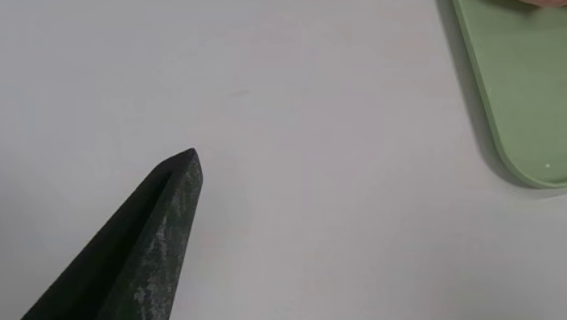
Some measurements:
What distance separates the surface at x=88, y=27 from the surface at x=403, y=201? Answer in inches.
approx. 8.2 inches
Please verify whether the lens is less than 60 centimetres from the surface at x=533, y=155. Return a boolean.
true
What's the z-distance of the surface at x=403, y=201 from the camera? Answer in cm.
approx. 29.7 centimetres
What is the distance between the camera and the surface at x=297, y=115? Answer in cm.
approx. 30.9 centimetres
